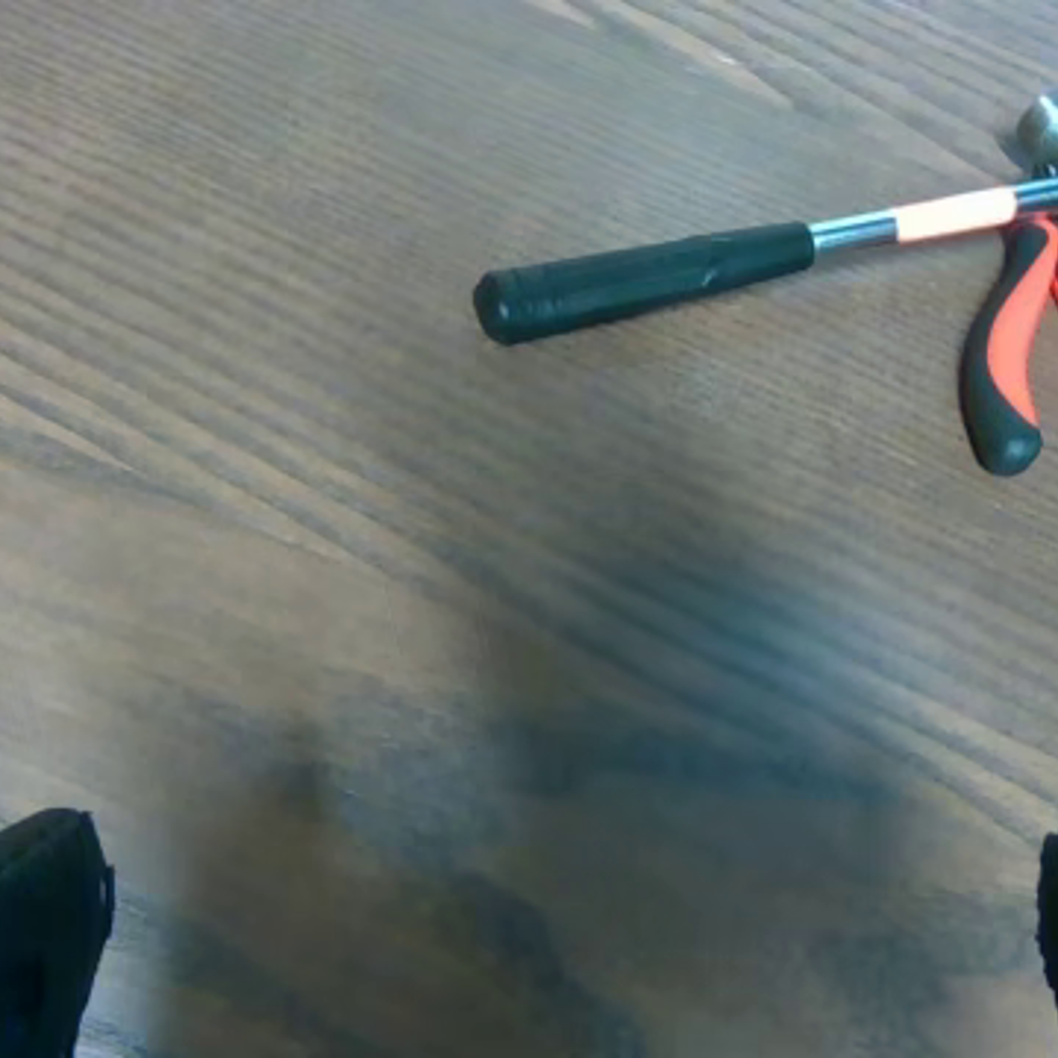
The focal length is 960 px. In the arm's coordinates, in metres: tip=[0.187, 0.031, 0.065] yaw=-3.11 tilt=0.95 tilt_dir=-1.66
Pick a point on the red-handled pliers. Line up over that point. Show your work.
Red-handled pliers: pixel (1050, 263)
Where the gripper would land: (491, 935)
Gap right in the picture ≈ 0.134 m
Gap up in the picture ≈ 0.162 m
Picture right, in the arm's axes = (cos(yaw), sin(yaw)) = (cos(-3.11), sin(-3.11)) = (-1.000, -0.032)
Picture up, in the arm's axes = (-sin(yaw), cos(yaw)) = (0.032, -1.000)
Move = gap right · picture right + gap up · picture up = 0.134 · (-1.000, -0.032) + 0.162 · (0.032, -1.000) = (-0.129, -0.166) m
Goal = tip + move = (0.187, 0.031) + (-0.129, -0.166) = (0.058, -0.135) m
Distance to move = √((-0.129)² + (-0.166)²) = 0.210 m
Lined up already (within 0.02 m)? 0.210 ≥ 0.02, so no
